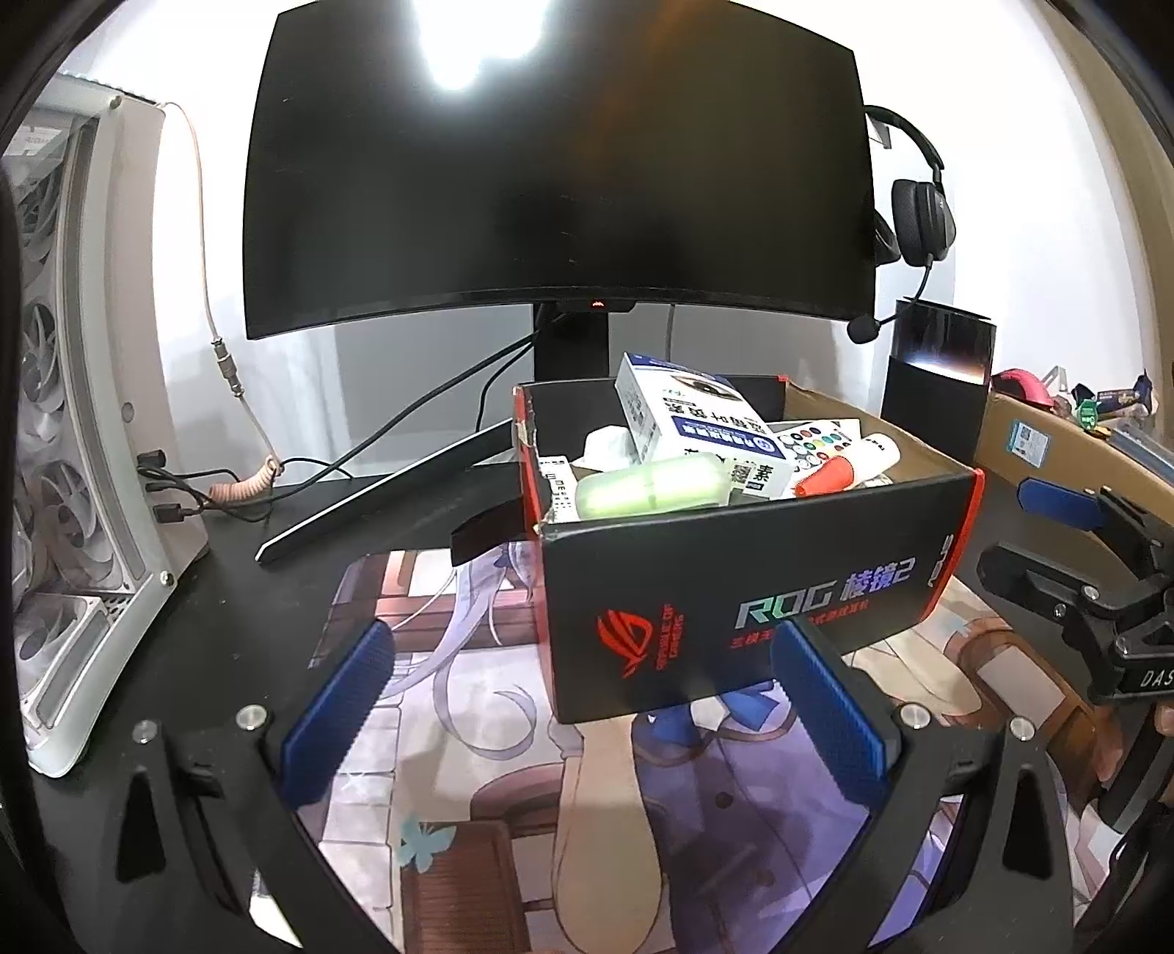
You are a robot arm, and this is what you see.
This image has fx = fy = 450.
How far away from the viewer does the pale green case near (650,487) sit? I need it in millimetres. 148 mm.
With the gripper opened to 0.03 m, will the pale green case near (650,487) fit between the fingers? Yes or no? Yes.
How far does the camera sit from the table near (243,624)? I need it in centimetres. 23.3 cm.
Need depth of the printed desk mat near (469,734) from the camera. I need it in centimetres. 17.9 cm.
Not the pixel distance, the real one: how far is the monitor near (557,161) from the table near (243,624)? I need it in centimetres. 41.4 cm.
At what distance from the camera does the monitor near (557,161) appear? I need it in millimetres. 289 mm.
